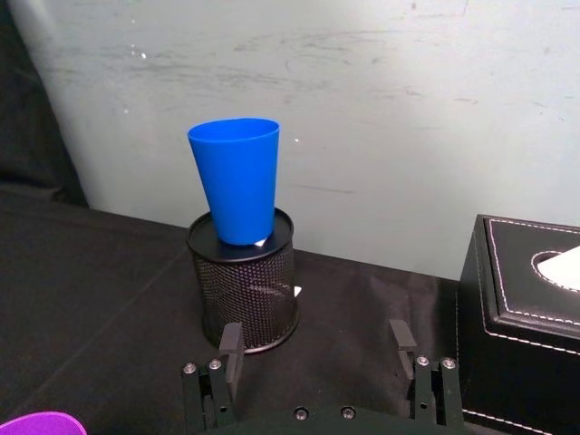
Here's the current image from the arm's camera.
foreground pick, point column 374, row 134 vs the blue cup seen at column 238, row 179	The blue cup seen at column 238, row 179
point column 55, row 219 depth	50.9 centimeters
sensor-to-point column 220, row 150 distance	22.4 centimeters
